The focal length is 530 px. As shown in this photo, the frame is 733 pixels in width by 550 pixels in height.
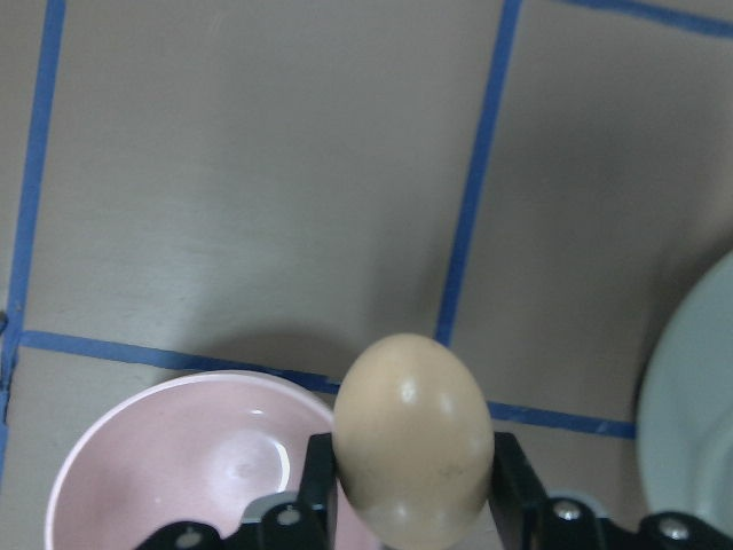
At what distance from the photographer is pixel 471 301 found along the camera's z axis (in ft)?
1.003

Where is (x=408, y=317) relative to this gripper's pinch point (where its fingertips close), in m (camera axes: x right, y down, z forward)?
(0.010, -0.034, 0.144)

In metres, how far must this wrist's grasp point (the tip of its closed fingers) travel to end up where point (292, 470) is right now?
0.155

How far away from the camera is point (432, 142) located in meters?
0.296

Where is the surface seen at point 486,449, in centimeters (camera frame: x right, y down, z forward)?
(3.0, 4.5, 13.7)

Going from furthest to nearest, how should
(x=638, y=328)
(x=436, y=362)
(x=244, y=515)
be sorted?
(x=638, y=328), (x=436, y=362), (x=244, y=515)

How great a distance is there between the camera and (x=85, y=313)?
0.961 feet

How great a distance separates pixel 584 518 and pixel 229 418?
8.60 inches

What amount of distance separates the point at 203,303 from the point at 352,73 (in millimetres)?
151

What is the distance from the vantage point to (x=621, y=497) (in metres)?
0.322

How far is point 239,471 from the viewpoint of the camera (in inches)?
11.67

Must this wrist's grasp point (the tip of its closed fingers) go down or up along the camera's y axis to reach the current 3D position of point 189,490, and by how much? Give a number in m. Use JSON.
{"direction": "down", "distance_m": 0.061}

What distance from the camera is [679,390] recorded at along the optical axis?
0.936 ft

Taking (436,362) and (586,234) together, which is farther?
(586,234)

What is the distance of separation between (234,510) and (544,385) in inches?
7.53

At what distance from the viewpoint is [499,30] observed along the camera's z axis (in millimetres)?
293

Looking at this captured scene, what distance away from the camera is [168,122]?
28.6 centimetres

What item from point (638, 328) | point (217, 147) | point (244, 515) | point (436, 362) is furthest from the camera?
point (638, 328)

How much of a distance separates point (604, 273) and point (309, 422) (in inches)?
7.38

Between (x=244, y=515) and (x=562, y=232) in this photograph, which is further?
(x=562, y=232)

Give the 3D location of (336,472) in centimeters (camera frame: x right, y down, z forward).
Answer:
(-0.9, 5.5, 14.9)

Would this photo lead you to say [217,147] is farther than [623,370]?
No

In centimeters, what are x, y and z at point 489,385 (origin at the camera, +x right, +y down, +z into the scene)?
(7.0, 6.4, 31.1)

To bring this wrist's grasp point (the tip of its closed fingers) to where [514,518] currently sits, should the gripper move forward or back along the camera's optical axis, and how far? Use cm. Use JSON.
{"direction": "back", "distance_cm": 3.3}

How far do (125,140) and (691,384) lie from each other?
0.331 metres

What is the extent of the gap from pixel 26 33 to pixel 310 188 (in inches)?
6.63

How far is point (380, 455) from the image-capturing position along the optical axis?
5.06 inches
